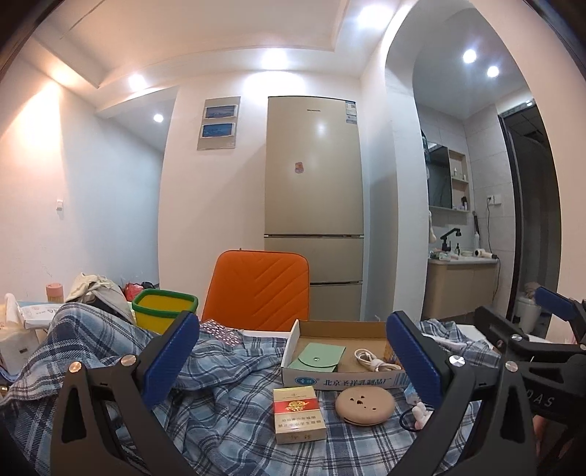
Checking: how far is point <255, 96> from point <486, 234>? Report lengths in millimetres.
approx. 2457 millimetres

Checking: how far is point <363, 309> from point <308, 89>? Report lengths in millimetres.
approx. 1938 millimetres

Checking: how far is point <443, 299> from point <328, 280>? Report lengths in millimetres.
approx. 878 millimetres

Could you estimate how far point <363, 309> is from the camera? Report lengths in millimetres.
approx. 1736 millimetres

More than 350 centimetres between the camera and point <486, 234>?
no

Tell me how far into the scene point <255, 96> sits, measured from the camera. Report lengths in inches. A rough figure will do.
approx. 63 inches

